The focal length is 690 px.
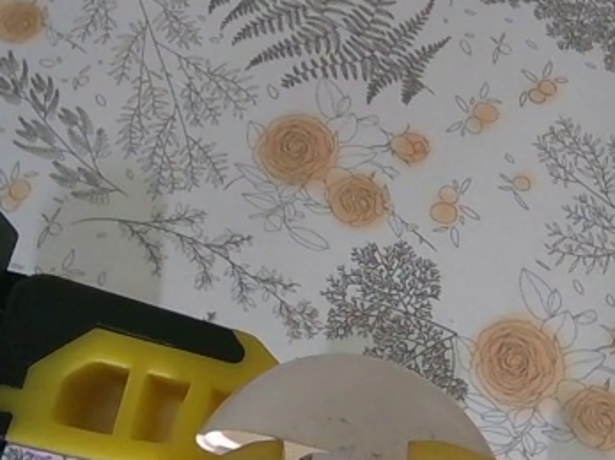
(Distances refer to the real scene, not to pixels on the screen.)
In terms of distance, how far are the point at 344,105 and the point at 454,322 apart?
0.412ft

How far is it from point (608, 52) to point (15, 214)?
320 millimetres

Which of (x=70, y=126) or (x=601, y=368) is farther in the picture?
(x=70, y=126)

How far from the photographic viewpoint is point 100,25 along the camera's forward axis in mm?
385

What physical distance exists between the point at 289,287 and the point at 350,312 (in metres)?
0.030

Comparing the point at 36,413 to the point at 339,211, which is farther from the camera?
the point at 339,211

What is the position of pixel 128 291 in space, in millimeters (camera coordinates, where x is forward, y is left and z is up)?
(329, 83, -28)

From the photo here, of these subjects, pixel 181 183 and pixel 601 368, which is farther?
pixel 181 183

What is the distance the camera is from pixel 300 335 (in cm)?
31.7

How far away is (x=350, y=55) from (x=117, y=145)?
13.1 centimetres

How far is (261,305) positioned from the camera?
1.059 feet

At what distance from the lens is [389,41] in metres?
0.372

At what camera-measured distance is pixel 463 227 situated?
332 mm

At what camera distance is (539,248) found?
1.070ft

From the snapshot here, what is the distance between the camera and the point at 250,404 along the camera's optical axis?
100mm

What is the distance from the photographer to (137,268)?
13.08 inches

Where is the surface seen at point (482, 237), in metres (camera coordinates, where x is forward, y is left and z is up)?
(0.330, -0.084, -0.004)

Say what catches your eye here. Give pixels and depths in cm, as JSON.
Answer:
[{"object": "table", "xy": [566, 55], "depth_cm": 36.4}]
